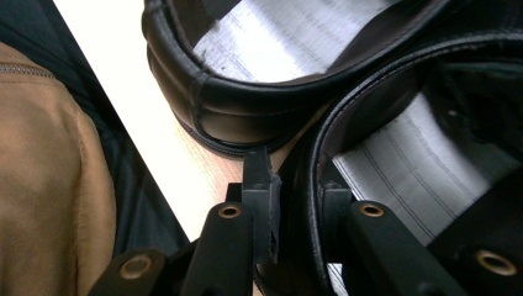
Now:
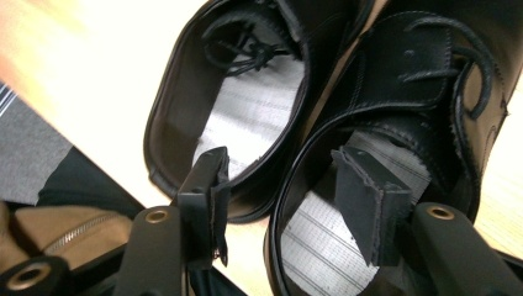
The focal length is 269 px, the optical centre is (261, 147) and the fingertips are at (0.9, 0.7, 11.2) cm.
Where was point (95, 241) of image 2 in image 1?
[7, 91]
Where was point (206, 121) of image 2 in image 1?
[234, 4]
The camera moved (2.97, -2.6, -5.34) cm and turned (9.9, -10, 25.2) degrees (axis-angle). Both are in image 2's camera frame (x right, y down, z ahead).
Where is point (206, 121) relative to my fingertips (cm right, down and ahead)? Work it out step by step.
In image 1: (234, 4)
Lens distortion: small
With the camera's turn undone = (234, 4) rotated by (-9.9, 10, -25.2) degrees = (236, 73)
Shift in y = 73 - 121 = -48 px
Pixels from centre = 73 - 147 = -74 px
Depth = (focal length * move down - pixels from centre * move ahead) / shift = (269 * (-2.6) - (-74) * (-5.34)) / (-48) = (-699.4 - 395.16) / (-48) = -1094.56 / (-48) = 22.8 cm
Right of the camera = (x - centre x) * depth / focal length = (206 - 261) * 22.8 / 269 = -4.7 cm
Down from the camera = (y - centre y) * depth / focal length = (121 - 147) * 22.8 / 269 = -2.2 cm
From the fingertips = (right, down, depth) - fingertips = (-4.7, -2.2, 22.8) - (0.9, 0.7, 11.2) = (-5.6, -2.9, 11.6) cm
If I closed now, would that point be between the fingertips? no
